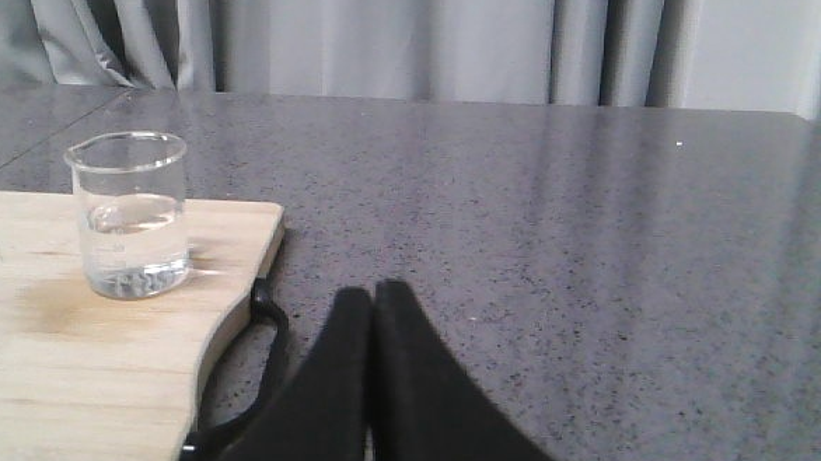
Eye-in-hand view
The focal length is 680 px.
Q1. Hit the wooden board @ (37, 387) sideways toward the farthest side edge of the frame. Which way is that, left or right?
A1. right

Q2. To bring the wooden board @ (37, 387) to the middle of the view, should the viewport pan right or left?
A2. left

